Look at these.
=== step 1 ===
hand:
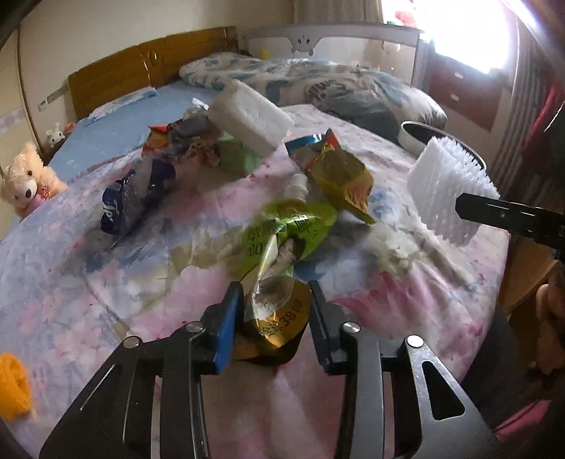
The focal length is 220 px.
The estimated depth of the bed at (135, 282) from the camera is 15.4 centimeters.
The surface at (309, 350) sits 11.6 centimeters from the camera.
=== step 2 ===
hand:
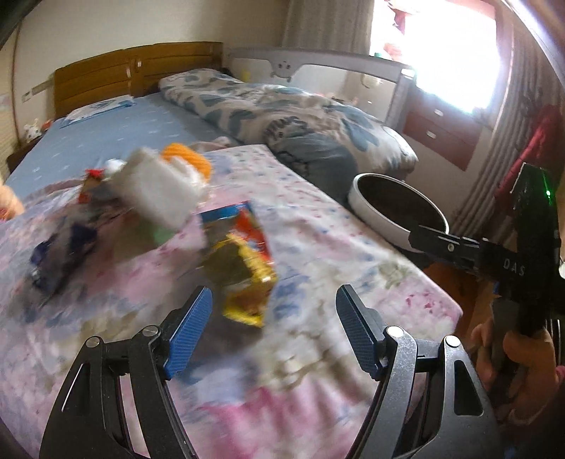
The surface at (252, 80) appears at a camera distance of 154.8 centimeters.
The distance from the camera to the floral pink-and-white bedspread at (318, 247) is 25.0 centimeters.
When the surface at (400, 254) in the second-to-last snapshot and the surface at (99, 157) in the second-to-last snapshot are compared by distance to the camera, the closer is the surface at (400, 254) in the second-to-last snapshot.
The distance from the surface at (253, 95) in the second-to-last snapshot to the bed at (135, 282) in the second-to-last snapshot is 20.6 centimeters.
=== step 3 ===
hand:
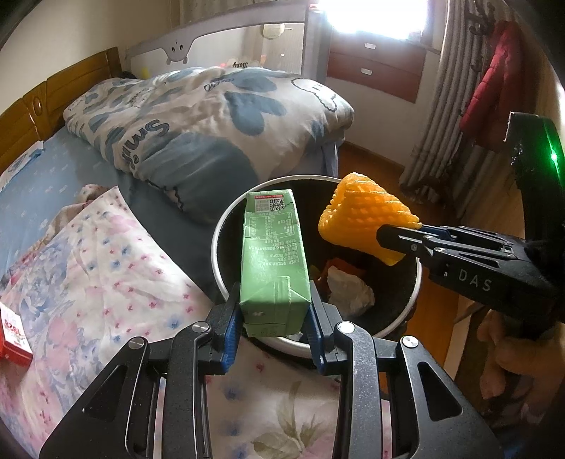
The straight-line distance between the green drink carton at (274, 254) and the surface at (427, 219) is 135.4 centimeters.
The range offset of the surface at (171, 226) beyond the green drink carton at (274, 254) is 23.2 centimeters.
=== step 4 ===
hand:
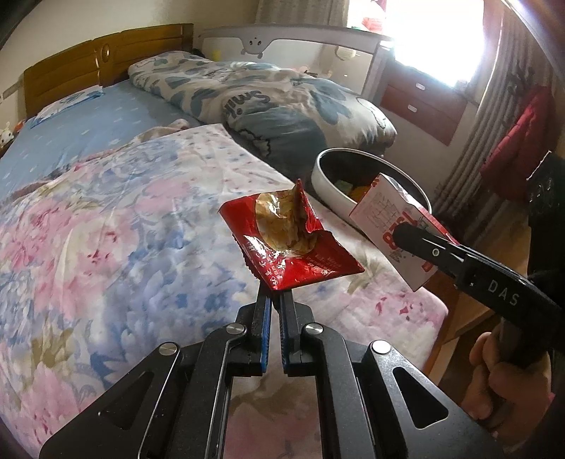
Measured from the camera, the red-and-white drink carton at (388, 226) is 14.6 centimeters away.
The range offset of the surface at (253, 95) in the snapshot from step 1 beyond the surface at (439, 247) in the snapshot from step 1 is 2.8 centimeters.
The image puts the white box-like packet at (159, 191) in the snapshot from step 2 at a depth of 17.4 centimeters.
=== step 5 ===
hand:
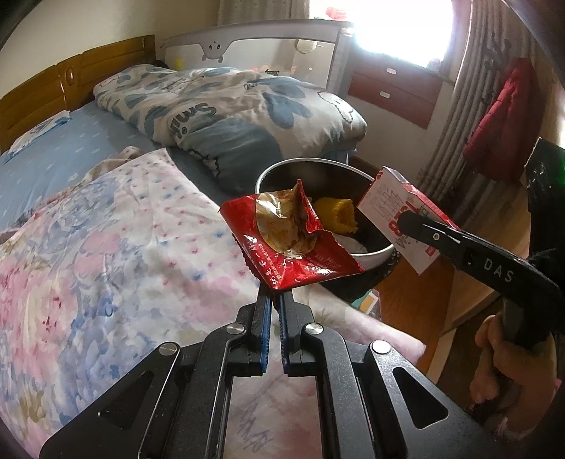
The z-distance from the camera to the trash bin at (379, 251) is 20.3 centimeters.
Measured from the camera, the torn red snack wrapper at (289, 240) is 12.4 centimeters away.
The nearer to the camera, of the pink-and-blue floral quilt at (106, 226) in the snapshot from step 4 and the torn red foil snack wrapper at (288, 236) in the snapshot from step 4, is the torn red foil snack wrapper.
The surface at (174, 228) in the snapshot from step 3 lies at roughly 34.0 centimeters from the camera.
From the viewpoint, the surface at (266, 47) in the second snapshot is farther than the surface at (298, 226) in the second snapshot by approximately 99.7 centimeters.
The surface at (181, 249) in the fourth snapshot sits 19.1 centimeters from the camera.
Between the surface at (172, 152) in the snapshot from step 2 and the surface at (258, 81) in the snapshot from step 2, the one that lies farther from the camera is the surface at (258, 81) in the snapshot from step 2.
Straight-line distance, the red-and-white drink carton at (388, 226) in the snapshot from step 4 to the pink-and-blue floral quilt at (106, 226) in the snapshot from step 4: 27.8 centimeters.
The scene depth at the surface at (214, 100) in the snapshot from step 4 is 51.8 centimeters.
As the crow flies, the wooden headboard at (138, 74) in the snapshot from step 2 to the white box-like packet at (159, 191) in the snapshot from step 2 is 219.7 centimeters.
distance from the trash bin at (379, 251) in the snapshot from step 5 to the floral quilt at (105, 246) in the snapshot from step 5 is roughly 30.4 centimeters
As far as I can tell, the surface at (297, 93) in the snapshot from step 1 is 56.6 centimeters from the camera.
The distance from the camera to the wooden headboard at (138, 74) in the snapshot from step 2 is 135.5 centimeters.
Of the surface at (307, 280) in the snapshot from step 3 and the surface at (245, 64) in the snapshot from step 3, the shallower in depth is the surface at (307, 280) in the snapshot from step 3.
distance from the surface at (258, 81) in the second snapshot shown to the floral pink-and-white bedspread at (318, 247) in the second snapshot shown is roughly 177.9 centimeters
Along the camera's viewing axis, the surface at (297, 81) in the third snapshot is 48.3 centimeters out.
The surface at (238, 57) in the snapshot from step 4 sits 121.4 centimeters from the camera.
